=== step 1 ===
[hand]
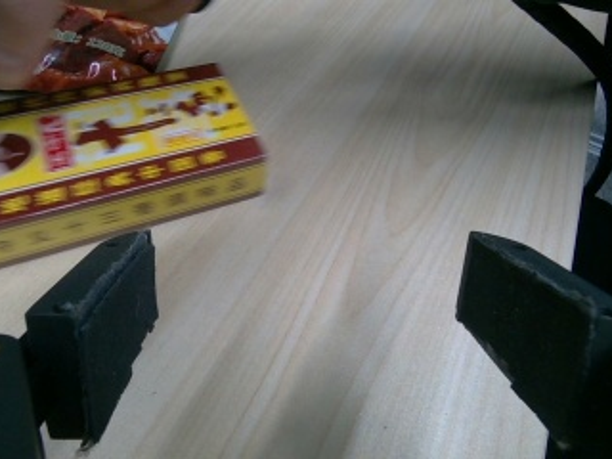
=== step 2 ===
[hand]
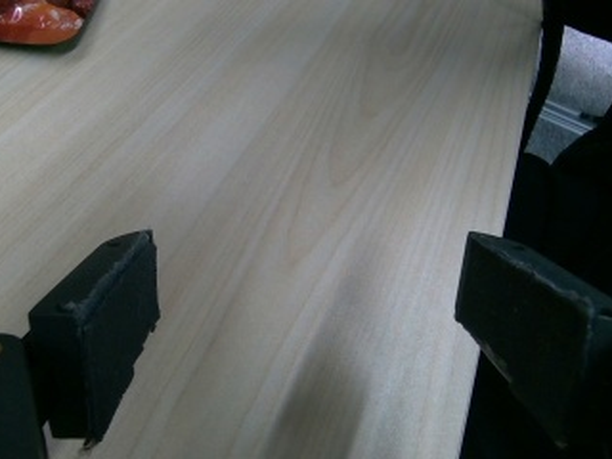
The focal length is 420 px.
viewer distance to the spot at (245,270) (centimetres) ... 14.2
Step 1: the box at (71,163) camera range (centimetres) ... 13.9
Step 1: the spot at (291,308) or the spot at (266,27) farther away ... spot at (266,27)
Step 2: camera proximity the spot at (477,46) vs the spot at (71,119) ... spot at (71,119)
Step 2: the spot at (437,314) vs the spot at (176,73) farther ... spot at (176,73)
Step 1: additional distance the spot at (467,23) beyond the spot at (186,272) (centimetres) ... 12.1
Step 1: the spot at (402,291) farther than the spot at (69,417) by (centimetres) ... 9.4
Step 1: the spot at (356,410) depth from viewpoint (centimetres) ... 13.1
